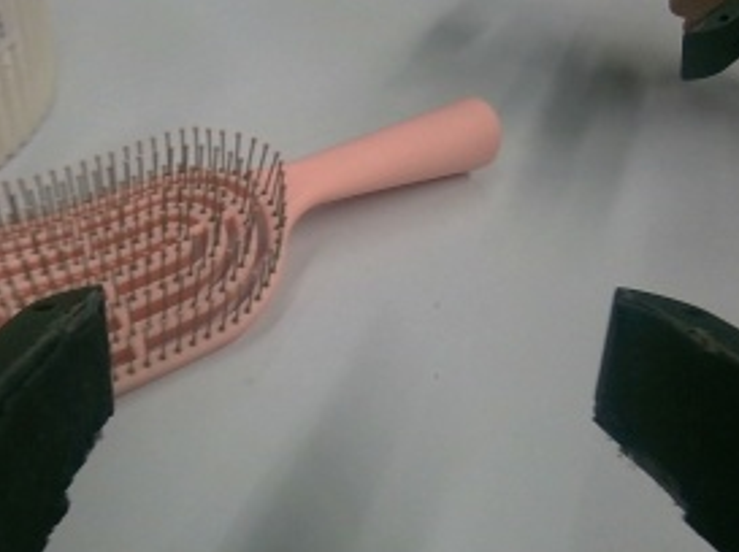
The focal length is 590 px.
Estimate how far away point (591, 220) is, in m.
0.252
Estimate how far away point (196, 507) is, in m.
0.152
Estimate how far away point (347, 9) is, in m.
0.334
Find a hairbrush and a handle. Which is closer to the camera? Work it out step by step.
Hairbrush: at (158, 223), depth ≈ 19.3 cm
Handle: at (439, 144), depth ≈ 22.7 cm
Compare the depths: 19.3 < 22.7
Closer: hairbrush
